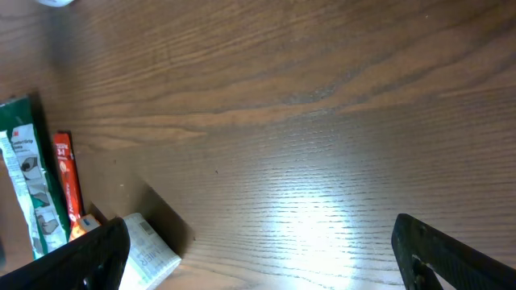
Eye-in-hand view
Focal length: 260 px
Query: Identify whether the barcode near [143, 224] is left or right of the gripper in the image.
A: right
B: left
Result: B
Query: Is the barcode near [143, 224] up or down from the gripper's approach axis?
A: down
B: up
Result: A
